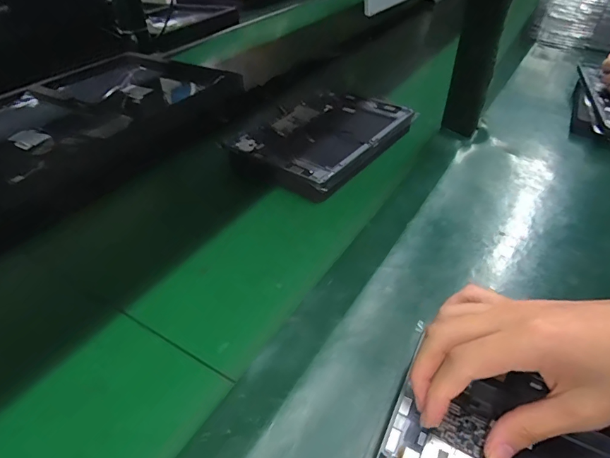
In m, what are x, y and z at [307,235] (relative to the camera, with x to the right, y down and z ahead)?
(0.003, 0.007, 0.470)

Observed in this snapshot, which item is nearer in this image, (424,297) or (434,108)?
(424,297)

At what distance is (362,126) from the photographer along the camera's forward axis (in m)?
0.61

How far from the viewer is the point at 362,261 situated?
42.2cm

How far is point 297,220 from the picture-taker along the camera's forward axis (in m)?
0.48

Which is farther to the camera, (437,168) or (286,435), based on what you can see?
(437,168)

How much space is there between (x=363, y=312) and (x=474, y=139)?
36.2 centimetres

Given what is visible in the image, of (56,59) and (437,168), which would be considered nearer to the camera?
(437,168)

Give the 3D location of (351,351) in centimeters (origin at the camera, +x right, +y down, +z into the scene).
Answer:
(3.8, 9.8, 33.4)

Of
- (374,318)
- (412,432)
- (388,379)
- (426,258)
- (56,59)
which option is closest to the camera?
(412,432)

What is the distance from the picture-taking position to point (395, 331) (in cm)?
36.1

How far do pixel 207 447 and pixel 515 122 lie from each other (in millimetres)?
597

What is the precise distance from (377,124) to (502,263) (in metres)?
0.29

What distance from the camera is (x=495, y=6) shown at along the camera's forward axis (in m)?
0.51

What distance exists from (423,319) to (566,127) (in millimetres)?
430

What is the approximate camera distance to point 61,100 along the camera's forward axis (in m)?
0.68

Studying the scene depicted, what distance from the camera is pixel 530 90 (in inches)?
28.76

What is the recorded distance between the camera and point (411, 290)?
0.40 m

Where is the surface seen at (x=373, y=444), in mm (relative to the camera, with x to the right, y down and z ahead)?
(46, 147, 283)

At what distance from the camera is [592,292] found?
1.300ft

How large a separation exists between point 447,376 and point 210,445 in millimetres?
162

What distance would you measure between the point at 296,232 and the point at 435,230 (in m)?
0.15

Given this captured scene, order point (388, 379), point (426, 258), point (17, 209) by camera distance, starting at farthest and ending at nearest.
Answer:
point (17, 209)
point (426, 258)
point (388, 379)
